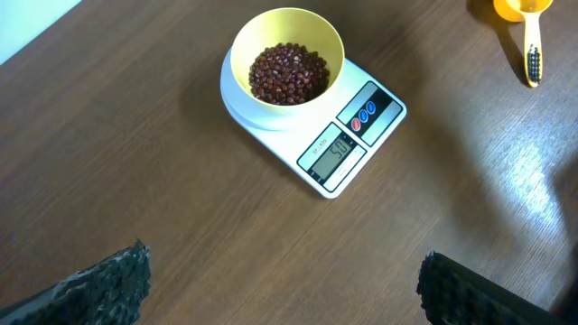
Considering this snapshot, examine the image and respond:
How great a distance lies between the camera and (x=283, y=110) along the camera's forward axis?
0.30 meters

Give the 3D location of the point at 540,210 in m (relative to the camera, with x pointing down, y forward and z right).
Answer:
(0.055, 0.336, 0.291)

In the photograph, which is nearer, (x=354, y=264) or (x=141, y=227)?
(x=354, y=264)

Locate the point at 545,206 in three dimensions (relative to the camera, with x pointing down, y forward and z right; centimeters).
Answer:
(5.0, 33.8, 29.7)

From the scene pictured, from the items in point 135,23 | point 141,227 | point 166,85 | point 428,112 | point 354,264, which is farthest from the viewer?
point 135,23

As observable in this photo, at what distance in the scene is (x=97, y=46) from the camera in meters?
0.42

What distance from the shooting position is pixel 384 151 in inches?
14.28

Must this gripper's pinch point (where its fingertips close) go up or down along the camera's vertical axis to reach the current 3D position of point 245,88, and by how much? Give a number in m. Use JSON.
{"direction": "up", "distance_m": 0.110}

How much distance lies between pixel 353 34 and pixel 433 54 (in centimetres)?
11.1

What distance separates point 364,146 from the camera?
0.35m

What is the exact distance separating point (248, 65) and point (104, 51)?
23.8 cm

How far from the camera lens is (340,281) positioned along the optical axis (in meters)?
0.33

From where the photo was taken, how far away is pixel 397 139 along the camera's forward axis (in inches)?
14.41

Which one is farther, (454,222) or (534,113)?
(534,113)

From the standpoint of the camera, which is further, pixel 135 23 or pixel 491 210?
pixel 135 23

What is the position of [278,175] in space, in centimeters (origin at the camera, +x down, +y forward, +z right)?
(1.5, 36.1, -1.4)

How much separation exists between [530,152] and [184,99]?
44.4 cm

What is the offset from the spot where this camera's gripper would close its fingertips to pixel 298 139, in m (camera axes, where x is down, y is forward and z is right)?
(-0.061, 0.251, 0.011)

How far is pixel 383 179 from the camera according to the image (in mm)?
354

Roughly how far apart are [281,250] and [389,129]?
7.60 inches

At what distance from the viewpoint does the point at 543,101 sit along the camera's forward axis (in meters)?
0.37

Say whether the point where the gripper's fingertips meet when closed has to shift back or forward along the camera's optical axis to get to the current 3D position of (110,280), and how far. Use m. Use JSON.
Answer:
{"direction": "back", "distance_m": 0.020}

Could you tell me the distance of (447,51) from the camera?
39.6 cm

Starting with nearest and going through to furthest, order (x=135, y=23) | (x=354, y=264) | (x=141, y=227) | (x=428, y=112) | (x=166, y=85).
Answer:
(x=354, y=264) → (x=141, y=227) → (x=428, y=112) → (x=166, y=85) → (x=135, y=23)

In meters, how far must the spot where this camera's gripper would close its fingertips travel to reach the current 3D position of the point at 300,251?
0.25

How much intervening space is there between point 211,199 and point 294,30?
8.80 inches

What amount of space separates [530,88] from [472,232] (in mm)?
209
